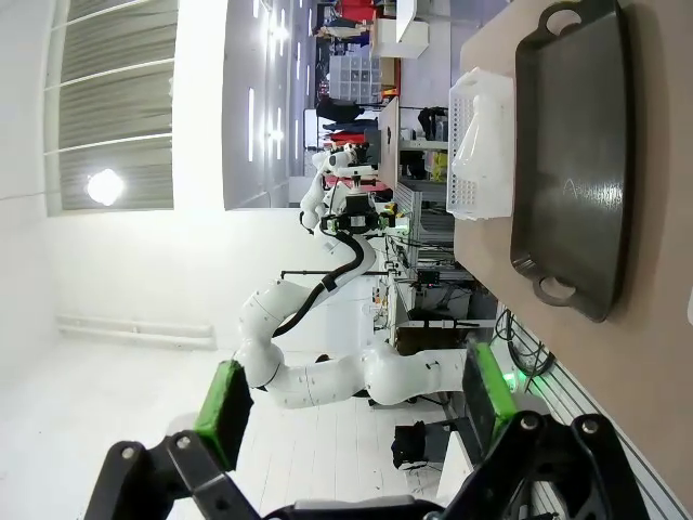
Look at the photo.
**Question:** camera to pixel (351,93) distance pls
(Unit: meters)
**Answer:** 6.61 m

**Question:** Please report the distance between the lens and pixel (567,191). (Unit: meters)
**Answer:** 0.48 m

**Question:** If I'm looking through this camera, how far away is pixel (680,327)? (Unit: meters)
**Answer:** 0.27 m

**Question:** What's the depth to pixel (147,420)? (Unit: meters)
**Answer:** 3.23 m

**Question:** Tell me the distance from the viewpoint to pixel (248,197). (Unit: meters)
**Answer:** 5.03 m

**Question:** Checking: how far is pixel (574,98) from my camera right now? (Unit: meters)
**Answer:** 0.44 m

